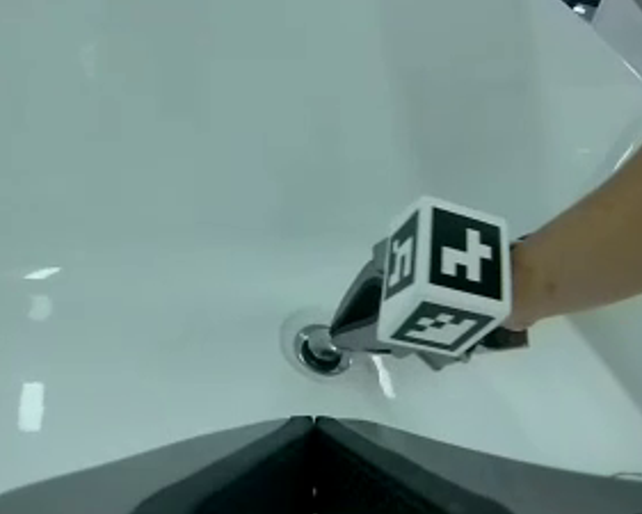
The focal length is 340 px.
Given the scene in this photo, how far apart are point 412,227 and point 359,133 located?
21.1 centimetres

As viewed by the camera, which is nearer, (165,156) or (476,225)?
(476,225)

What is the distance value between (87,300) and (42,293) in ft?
0.168

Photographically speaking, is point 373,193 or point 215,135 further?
point 373,193

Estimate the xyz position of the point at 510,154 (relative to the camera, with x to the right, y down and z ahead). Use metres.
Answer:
(0.298, -0.160, 0.493)

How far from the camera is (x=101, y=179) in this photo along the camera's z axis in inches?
11.88

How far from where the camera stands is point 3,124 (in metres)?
0.235

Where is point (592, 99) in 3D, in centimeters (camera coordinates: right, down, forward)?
(50.1, -28.5, 50.7)

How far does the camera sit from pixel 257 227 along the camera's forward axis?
0.401 meters

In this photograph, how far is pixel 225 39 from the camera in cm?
27.9

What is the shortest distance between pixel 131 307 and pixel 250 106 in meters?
0.243

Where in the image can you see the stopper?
(321, 348)

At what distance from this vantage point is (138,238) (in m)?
0.349

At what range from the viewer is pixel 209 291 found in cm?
37.9

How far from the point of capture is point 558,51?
0.421 metres

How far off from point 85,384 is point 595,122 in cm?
88.2

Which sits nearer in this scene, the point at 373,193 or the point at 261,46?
the point at 261,46

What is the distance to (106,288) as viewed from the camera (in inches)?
13.16
